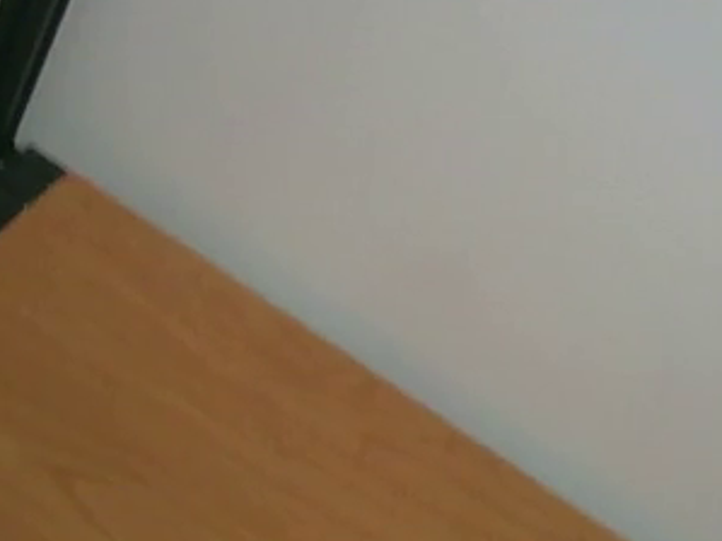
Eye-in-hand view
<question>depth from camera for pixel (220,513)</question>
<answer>46.4 cm</answer>
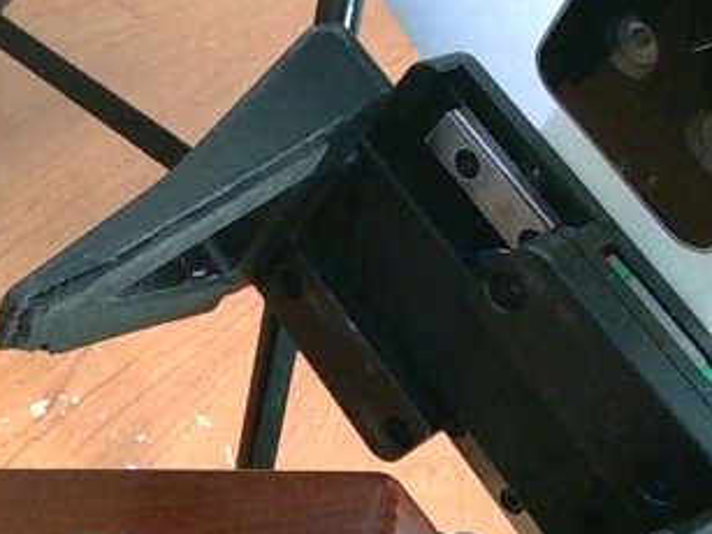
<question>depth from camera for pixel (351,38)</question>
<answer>16.4 cm</answer>
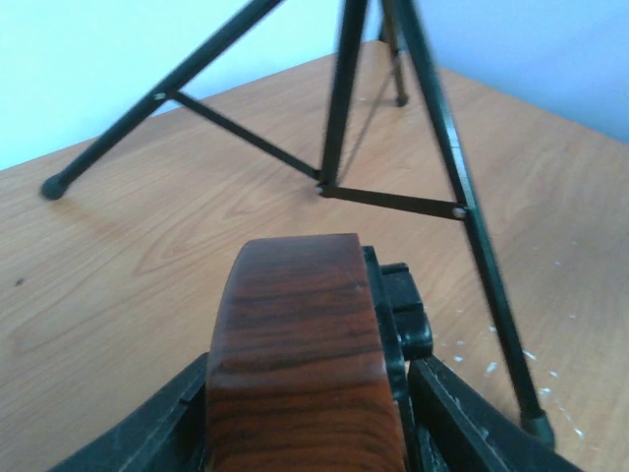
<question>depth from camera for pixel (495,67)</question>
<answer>63.9 cm</answer>
